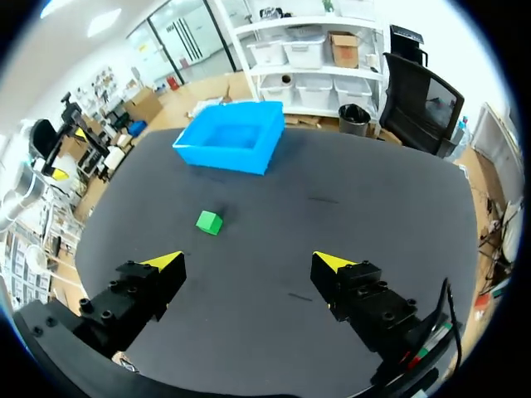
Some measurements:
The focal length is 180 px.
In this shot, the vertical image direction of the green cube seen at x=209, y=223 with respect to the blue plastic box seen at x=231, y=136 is down.
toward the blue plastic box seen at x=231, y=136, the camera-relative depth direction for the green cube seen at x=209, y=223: farther
